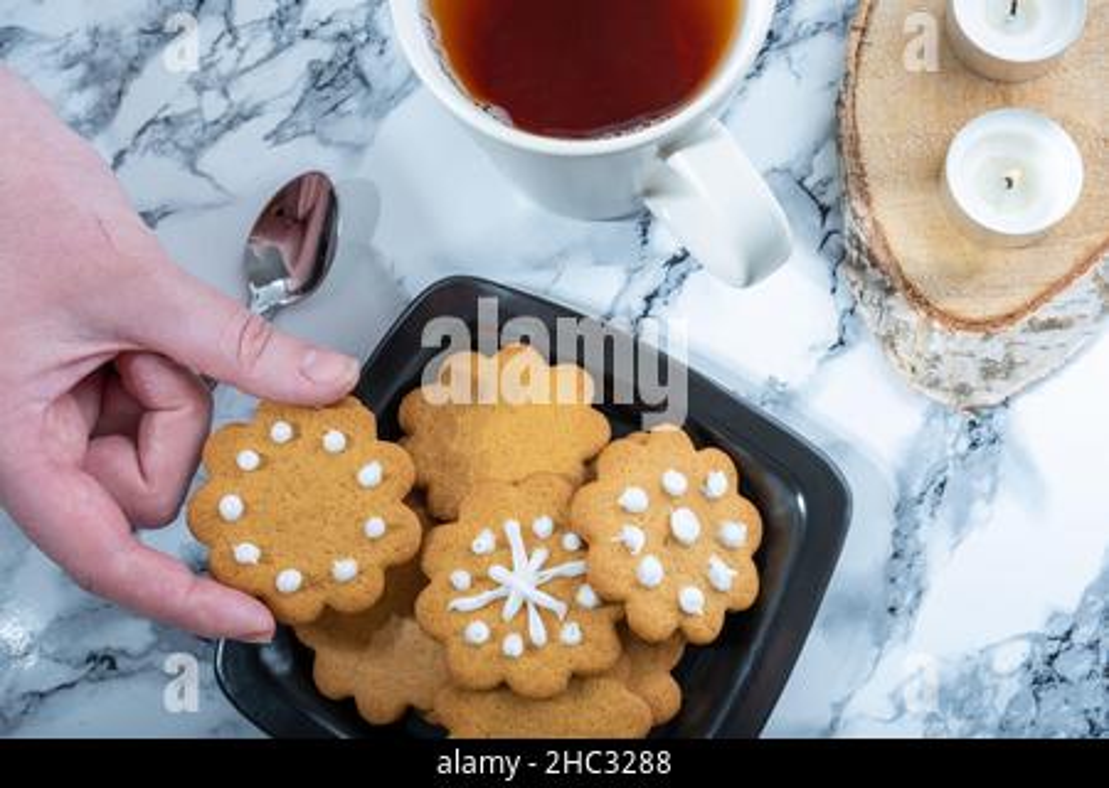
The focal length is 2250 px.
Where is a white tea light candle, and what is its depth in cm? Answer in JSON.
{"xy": [1011, 176], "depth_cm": 61.9}
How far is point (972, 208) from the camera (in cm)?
61.5
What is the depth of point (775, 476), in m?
0.611
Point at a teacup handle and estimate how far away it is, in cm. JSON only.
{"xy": [720, 208], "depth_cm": 55.5}
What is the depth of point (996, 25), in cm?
62.3
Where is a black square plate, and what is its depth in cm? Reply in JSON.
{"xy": [710, 422], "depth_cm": 61.7}
